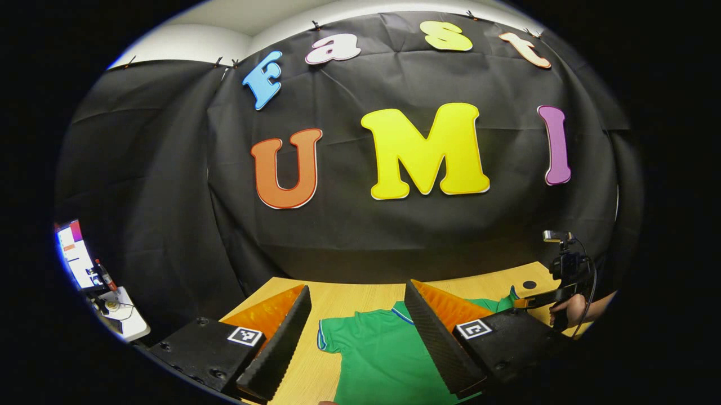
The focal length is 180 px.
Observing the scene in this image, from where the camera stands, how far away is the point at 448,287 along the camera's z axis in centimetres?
41.7

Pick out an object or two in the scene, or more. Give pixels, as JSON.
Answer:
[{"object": "lit screen", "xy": [75, 260]}, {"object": "white stand", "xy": [121, 318]}]
